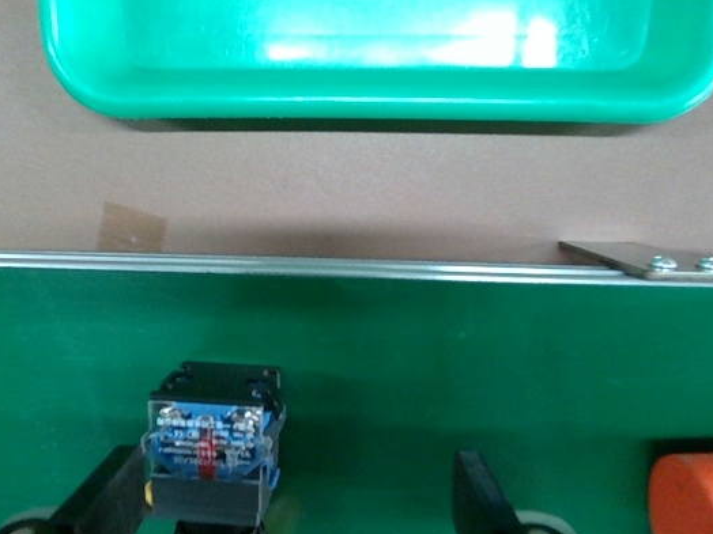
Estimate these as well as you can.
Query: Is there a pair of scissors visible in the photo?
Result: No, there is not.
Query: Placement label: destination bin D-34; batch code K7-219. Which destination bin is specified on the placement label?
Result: The specified destination bin is D-34.
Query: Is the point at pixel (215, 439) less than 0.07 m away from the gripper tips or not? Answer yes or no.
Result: Yes
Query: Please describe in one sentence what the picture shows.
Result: A small component with a clear casing and blue interior is positioned at a gripper's jaw above a green surface, with a metal rail, a beige surface and a green plastic tray beyond it.
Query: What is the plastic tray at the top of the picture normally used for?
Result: Holding or sorting items.
